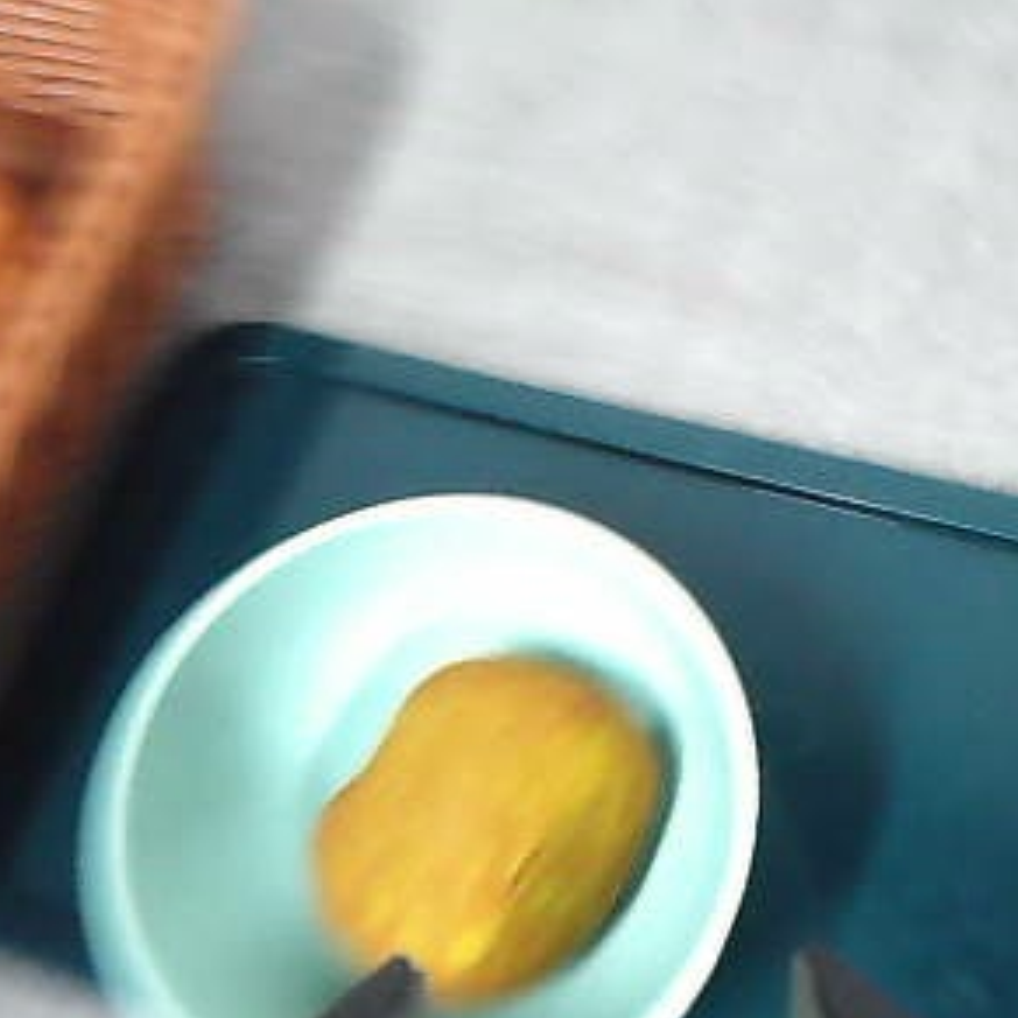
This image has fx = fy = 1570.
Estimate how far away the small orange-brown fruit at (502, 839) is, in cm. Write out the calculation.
Actual span ≈ 5.4 cm
Opposite edges: (379, 746), (607, 920)
Span in pixels = √((607 − 379)² + (920 − 746)²) = 287 px
Distance from the camera = focal length × actual span / span in pixels = 1570 × 5.4 / 287 = 29.5 cm
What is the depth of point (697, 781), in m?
0.291
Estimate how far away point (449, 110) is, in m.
0.403
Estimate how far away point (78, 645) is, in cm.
36.3
